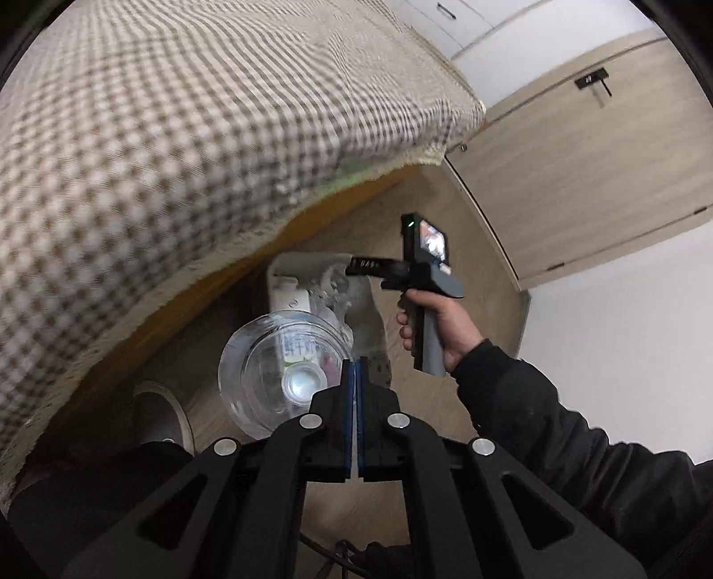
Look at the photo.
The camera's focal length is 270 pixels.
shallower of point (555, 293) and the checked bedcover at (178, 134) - the checked bedcover at (178, 134)
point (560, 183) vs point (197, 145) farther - point (560, 183)
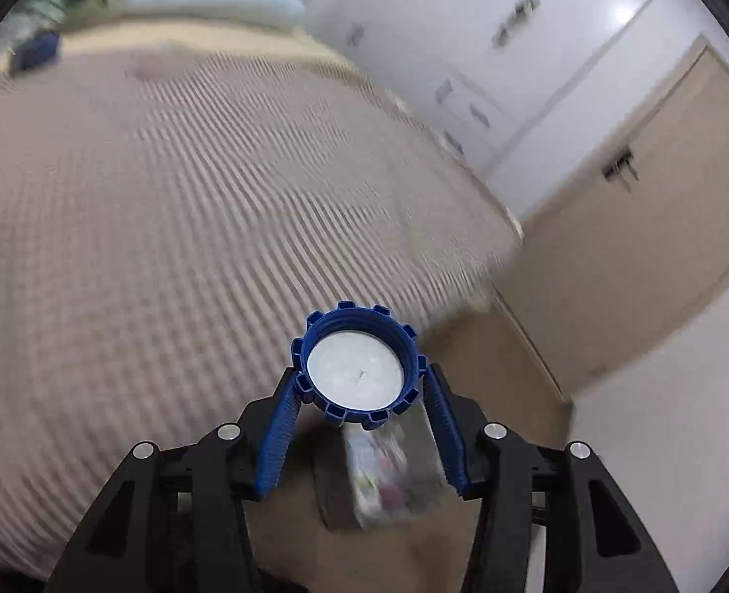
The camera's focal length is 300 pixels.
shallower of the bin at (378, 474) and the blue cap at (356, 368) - the blue cap
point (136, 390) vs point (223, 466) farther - point (136, 390)
